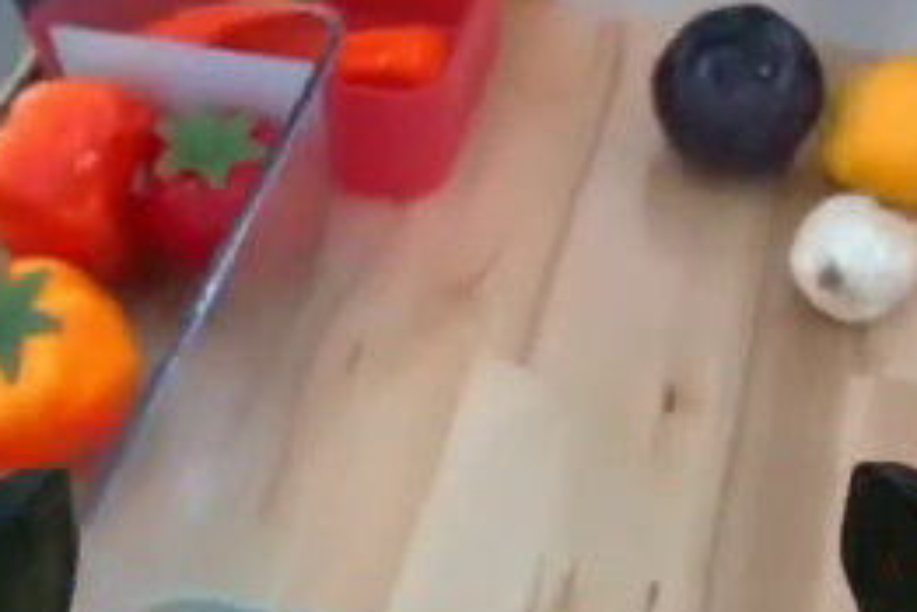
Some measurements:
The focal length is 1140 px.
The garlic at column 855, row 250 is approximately 43 millimetres in width.
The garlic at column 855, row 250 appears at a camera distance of 396 millimetres.
